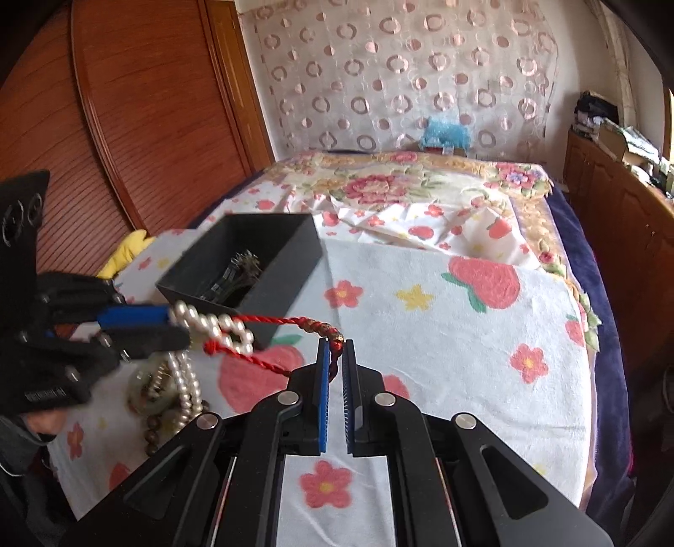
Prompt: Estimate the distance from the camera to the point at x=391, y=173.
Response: 106.8cm

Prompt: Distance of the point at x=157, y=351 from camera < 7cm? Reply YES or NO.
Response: NO

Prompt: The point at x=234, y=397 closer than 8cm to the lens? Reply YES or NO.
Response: NO

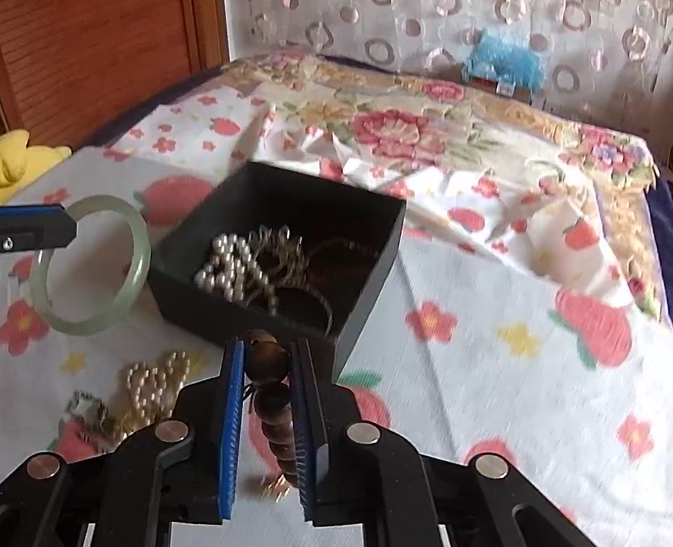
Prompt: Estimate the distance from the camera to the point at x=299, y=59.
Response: 130.6cm

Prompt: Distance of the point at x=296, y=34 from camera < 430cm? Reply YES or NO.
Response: YES

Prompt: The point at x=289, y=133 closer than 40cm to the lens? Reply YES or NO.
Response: NO

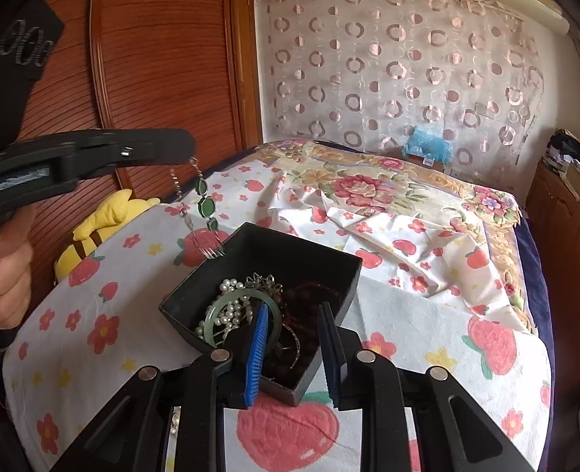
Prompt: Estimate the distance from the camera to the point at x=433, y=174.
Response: 102.6cm

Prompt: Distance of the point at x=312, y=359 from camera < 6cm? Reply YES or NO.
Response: NO

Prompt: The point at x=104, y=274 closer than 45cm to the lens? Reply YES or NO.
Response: YES

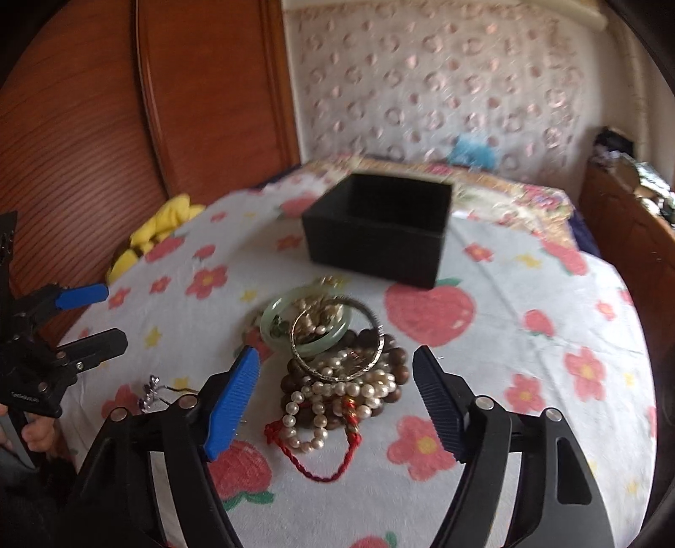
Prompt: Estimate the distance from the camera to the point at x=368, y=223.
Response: 20.2cm

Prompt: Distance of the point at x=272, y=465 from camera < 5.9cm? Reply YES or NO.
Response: NO

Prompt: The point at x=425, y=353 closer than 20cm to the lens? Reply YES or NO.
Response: YES

